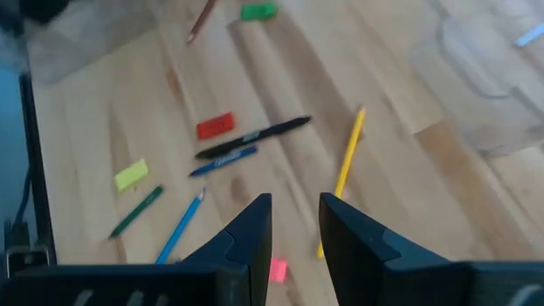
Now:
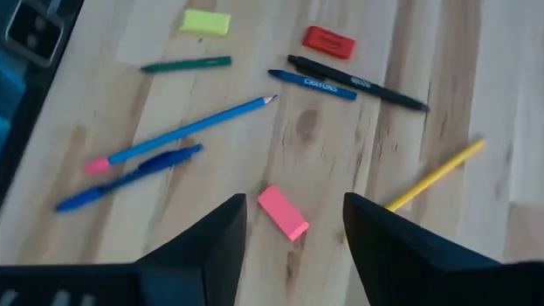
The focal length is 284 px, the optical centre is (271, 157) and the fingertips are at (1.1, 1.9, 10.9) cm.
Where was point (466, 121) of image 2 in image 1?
[343, 102]
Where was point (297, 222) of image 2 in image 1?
[277, 266]
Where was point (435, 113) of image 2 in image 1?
[317, 115]
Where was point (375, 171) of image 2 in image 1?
[305, 185]
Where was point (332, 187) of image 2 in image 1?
[283, 220]
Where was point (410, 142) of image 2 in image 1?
[314, 147]
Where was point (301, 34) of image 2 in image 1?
[195, 134]
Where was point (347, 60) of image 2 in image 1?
[234, 128]
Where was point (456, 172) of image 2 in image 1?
[361, 143]
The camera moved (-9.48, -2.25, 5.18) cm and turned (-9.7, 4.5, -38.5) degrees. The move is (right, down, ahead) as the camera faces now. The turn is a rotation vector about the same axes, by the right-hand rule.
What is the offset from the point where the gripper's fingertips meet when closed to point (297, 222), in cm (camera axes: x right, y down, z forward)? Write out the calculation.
Match in image 1: (277, 266)
Lens distortion: small
Corrected for the turn = (277, 266) rotated by (9.7, -4.5, 38.5) degrees = (205, 192)
Parallax in x = 205 - 297 = -92 px
Pixels from centre = 205 - 271 = -66 px
Depth = (focal length * move right - pixels from centre * move ahead) / parallax = (284 * (-9.48) - (-66) * 5.18) / (-92) = (-2692.32 - (-341.88)) / (-92) = -2350.44 / (-92) = 25.5 cm
Right of the camera = (x - centre x) * depth / focal length = (297 - 271) * 25.5 / 284 = 2.3 cm
Down from the camera = (y - centre y) * depth / focal length = (222 - 157) * 25.5 / 284 = 5.8 cm
Offset = (right, down, depth) - fingertips = (2.3, 5.8, 25.5) - (1.1, 1.9, 10.9) = (1.2, 3.9, 14.6) cm
If I closed now, would that point be between the fingertips? no
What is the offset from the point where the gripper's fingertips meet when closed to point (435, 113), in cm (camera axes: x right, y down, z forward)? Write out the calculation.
Match in image 1: (317, 115)
Lens distortion: small
Corrected for the turn = (317, 115) rotated by (9.7, -4.5, 38.5) degrees = (329, 101)
Parallax in x = 329 - 435 = -106 px
Pixels from centre = 329 - 271 = 58 px
Depth = (focal length * move right - pixels from centre * move ahead) / parallax = (284 * (-9.48) - 58 * 5.18) / (-106) = (-2692.32 - 300.44) / (-106) = -2992.76 / (-106) = 28.2 cm
Right of the camera = (x - centre x) * depth / focal length = (435 - 271) * 28.2 / 284 = 16.3 cm
Down from the camera = (y - centre y) * depth / focal length = (113 - 157) * 28.2 / 284 = -4.4 cm
Offset = (right, down, depth) - fingertips = (16.3, -4.4, 28.2) - (1.1, 1.9, 10.9) = (15.2, -6.3, 17.3) cm
If I closed now, would that point be between the fingertips? no
